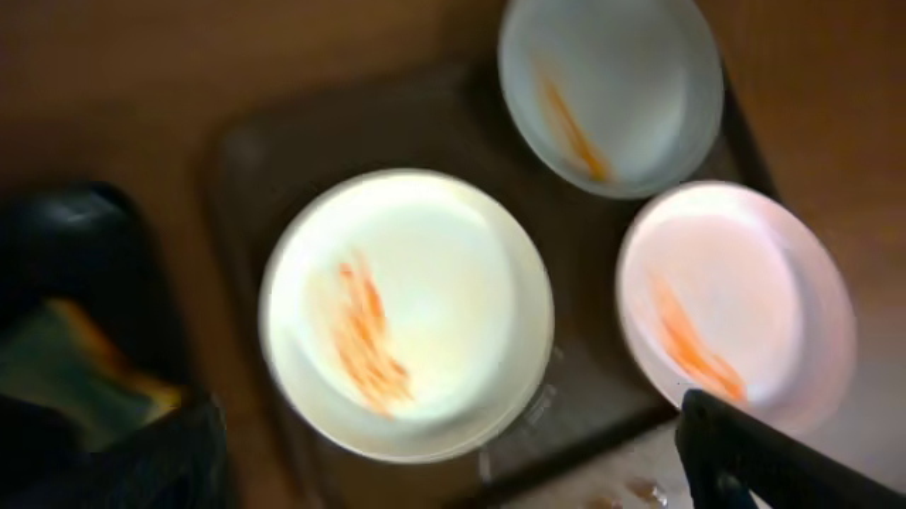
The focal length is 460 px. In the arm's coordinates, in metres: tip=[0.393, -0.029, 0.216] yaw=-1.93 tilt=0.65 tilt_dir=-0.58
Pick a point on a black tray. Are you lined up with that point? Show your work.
Black tray: at (57, 228)
Spot straight below the gripper: (399, 362)
Error right in the picture ≈ -0.208 m
Error up in the picture ≈ 0.080 m
Picture right, in the arm's axes = (cos(yaw), sin(yaw)) = (cos(-1.93), sin(-1.93)) = (-0.352, -0.936)
Picture up, in the arm's axes = (-sin(yaw), cos(yaw)) = (0.936, -0.352)
Move = error right × picture right + error up × picture up = -0.208 × (-0.352, -0.936) + 0.080 × (0.936, -0.352) = (0.148, 0.167) m
New position = tip + move = (0.393, -0.029) + (0.148, 0.167) = (0.541, 0.138) m
Length of the move = √(0.148² + 0.167²) = 0.223 m
Lined up (within 0.02 m)? 0.223 ≥ 0.02, so no
